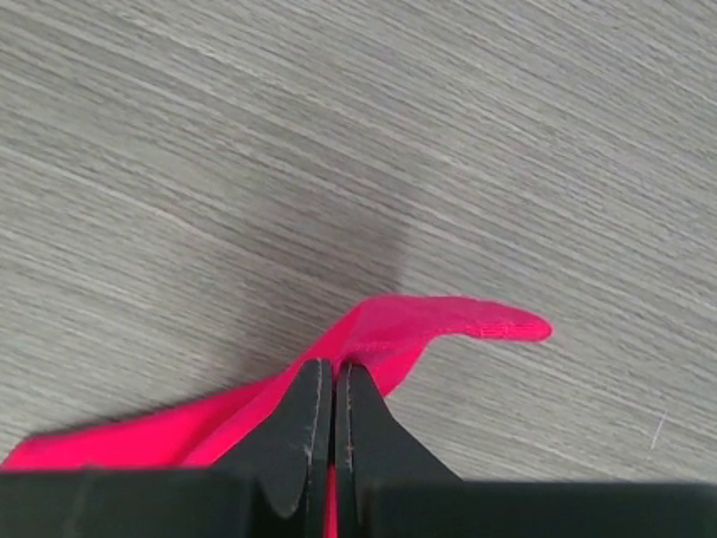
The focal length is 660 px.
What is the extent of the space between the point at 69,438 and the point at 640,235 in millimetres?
227

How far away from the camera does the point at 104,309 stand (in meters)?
0.22

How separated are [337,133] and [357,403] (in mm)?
141

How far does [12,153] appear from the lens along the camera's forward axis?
209mm

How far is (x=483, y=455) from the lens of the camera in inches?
9.95

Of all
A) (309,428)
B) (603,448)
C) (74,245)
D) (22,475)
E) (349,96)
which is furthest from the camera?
(603,448)

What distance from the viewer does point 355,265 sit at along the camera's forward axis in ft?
0.78

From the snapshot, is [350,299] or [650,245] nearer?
[350,299]

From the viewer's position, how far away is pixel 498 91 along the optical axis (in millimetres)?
249

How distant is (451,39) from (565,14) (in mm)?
48

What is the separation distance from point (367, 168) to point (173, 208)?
0.07m

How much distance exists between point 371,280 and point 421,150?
51 mm

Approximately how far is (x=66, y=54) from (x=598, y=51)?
0.19 metres

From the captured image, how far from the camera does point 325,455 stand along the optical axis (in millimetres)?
90

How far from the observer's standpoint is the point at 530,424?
257 millimetres

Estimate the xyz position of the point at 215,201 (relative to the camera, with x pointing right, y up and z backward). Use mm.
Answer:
(-49, 23, -225)

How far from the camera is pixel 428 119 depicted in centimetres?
24.3

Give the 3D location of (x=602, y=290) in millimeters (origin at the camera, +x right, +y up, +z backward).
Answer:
(97, -9, -263)

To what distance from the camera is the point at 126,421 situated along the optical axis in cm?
21.9

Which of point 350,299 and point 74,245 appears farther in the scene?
point 350,299

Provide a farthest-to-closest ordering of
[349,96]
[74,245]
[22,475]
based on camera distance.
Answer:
1. [349,96]
2. [74,245]
3. [22,475]

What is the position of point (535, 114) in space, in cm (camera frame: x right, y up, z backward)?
(6.7, 5.8, -25.3)

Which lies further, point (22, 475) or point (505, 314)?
point (505, 314)
